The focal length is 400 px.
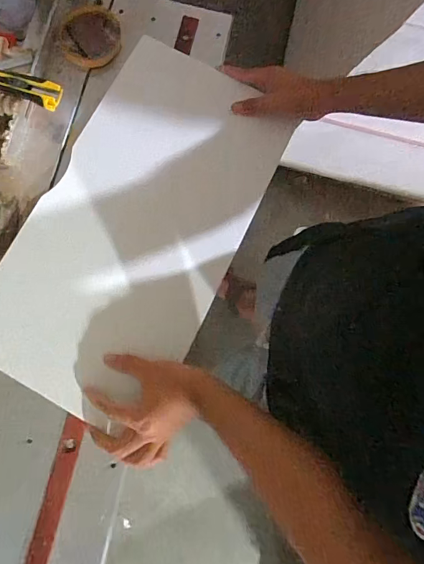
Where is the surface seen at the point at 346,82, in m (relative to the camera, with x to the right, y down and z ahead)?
(0.192, -0.299, 0.589)

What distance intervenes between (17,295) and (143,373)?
205 millimetres

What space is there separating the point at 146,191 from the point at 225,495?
1.148 meters

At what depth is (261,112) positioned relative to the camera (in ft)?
2.089

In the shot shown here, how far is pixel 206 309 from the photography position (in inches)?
24.37

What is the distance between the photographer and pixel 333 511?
16.98 inches

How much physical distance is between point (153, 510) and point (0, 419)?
94.5 centimetres

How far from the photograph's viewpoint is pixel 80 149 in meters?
0.558

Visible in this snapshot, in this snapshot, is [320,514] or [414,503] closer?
[414,503]

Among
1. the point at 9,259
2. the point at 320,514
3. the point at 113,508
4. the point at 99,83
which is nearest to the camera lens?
the point at 320,514

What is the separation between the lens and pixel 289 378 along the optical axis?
1.802ft

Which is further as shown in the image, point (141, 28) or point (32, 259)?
point (141, 28)

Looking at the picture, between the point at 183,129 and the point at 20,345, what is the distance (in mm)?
409

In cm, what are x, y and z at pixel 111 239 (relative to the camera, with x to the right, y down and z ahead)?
(-15.4, -6.9, 58.4)

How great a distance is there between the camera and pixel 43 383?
1.864 feet

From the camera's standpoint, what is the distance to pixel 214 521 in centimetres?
143.0

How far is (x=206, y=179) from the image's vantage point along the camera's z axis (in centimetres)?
63.4

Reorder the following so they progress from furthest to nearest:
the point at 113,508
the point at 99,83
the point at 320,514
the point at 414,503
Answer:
the point at 113,508
the point at 99,83
the point at 320,514
the point at 414,503

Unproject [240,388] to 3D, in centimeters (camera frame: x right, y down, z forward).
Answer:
(3.1, 15.0, 69.1)

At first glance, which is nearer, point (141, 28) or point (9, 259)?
point (9, 259)

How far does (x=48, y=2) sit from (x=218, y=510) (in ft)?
4.771

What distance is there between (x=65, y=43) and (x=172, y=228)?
0.363 meters

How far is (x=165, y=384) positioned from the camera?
0.562 metres
